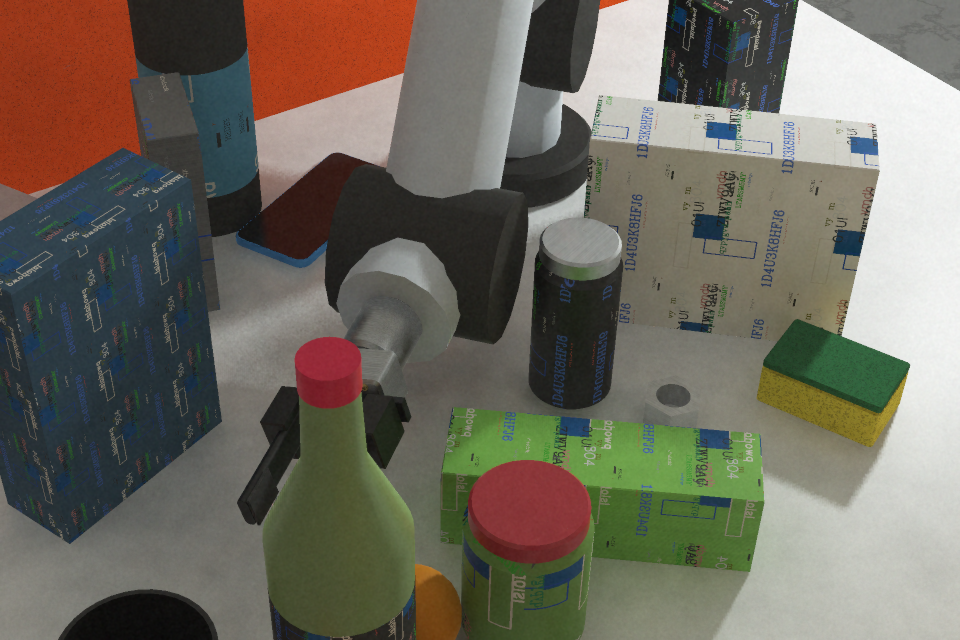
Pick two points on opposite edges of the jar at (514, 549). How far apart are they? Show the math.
Real size: about 7.5 cm
Edge pixels: (462, 549), (591, 551)
Size in the image = sqrt((591 - 462)^2 + (551 - 549)^2) = 129 px
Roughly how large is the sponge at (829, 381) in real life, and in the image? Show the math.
Real size: about 9.9 cm
Edge pixels: (766, 356), (896, 408)
Size in the image = sqrt((896 - 766)^2 + (408 - 356)^2) = 140 px
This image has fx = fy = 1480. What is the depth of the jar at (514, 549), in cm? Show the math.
Depth = focal length * real size / size in the image = 1480 * 7.5 / 129 = 86.0 cm
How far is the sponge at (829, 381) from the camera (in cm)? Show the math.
Depth = focal length * real size / size in the image = 1480 * 9.9 / 140 = 104.7 cm
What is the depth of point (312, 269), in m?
1.203
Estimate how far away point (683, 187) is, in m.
1.069
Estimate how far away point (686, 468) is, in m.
0.944
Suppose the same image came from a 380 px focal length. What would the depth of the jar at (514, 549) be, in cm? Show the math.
Depth = focal length * real size / size in the image = 380 * 7.5 / 129 = 22.1 cm
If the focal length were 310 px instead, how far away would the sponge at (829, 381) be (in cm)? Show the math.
Depth = focal length * real size / size in the image = 310 * 9.9 / 140 = 21.9 cm
